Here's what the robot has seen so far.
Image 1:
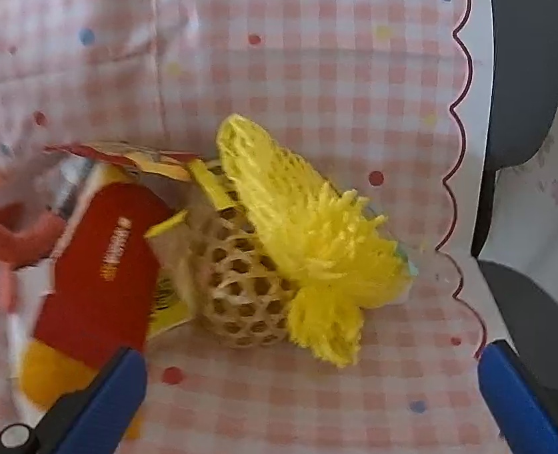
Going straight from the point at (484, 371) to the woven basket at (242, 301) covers 16.3cm.
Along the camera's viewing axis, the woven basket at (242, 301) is 24.1cm out.
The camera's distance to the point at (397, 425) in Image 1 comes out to 23.0cm.
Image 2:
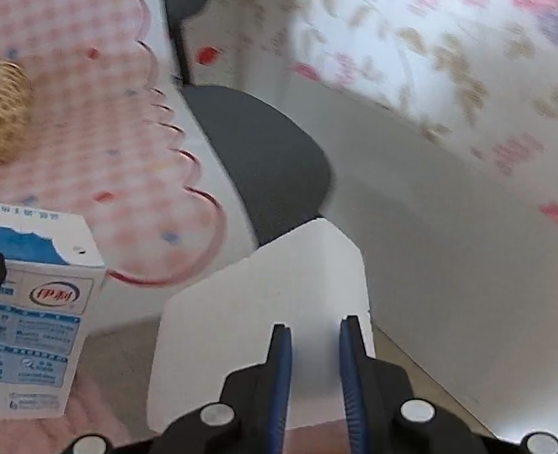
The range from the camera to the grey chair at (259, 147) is 36.4cm.
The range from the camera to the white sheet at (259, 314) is 14.4cm.
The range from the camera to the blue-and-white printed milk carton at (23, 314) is 14.3cm.
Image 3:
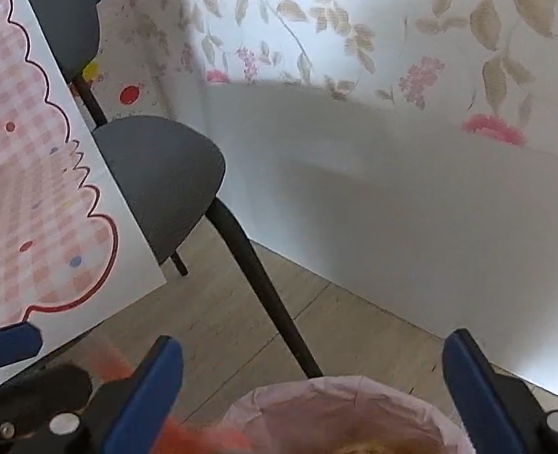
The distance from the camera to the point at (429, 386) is 61.8cm.
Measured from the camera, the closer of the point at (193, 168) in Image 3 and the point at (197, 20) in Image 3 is the point at (193, 168) in Image 3.
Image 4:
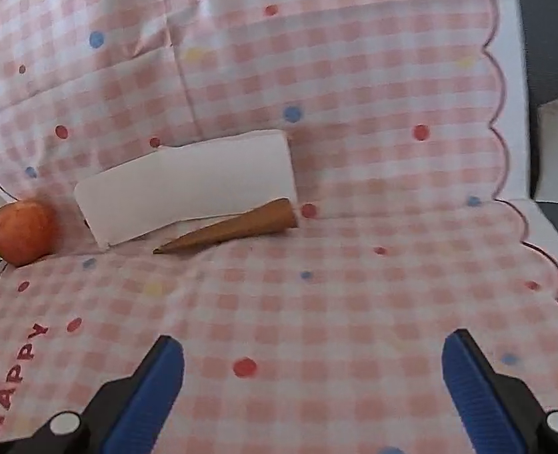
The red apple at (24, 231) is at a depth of 38.0cm.
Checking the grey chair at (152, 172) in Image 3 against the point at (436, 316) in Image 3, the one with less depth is the grey chair at (152, 172) in Image 3.
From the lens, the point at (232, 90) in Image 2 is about 49.5cm away.
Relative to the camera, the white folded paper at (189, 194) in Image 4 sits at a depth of 38.6cm.
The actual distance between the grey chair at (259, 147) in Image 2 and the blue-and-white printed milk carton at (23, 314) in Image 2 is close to 26.0cm.
